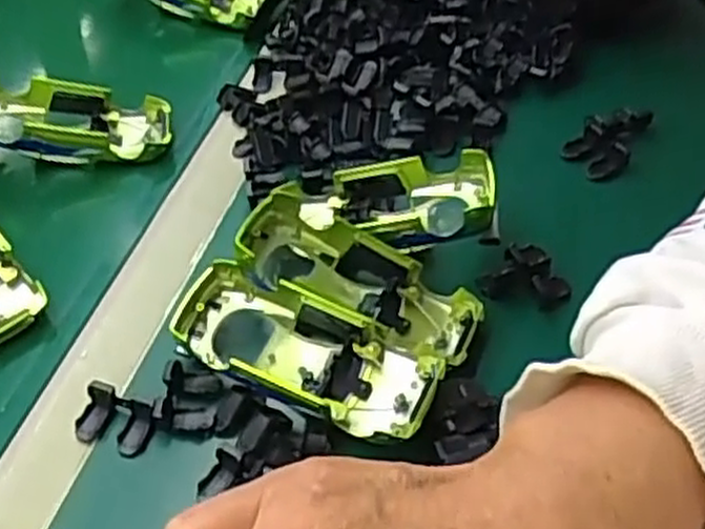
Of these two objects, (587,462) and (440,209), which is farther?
(440,209)

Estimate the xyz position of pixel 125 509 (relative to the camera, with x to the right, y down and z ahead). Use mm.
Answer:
(-106, 115, 376)

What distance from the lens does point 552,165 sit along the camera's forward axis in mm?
552

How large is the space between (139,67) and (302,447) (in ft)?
1.514

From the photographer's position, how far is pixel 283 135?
540 mm

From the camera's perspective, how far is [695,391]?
0.239 meters

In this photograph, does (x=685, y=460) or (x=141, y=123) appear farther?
(x=141, y=123)

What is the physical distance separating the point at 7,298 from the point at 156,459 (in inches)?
5.75

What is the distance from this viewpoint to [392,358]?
416 millimetres

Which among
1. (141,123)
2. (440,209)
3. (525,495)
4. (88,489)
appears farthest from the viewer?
(141,123)

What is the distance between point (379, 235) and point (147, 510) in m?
0.190

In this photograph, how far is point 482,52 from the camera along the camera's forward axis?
0.605m

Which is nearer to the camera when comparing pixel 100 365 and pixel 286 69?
pixel 100 365

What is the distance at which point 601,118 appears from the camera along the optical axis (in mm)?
566

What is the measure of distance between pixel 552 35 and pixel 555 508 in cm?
46.8

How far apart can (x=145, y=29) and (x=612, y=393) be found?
0.576 meters

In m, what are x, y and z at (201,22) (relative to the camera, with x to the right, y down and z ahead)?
(-0.124, -0.196, 0.680)

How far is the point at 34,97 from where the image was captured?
1.843 feet

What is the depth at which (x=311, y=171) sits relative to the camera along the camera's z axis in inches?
20.40

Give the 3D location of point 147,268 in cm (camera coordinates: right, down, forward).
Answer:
(-11.9, 0.2, 47.4)

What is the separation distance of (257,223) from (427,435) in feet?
0.486

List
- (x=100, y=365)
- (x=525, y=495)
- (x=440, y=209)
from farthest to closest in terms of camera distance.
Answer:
(x=440, y=209) > (x=100, y=365) > (x=525, y=495)

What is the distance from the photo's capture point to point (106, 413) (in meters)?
0.404
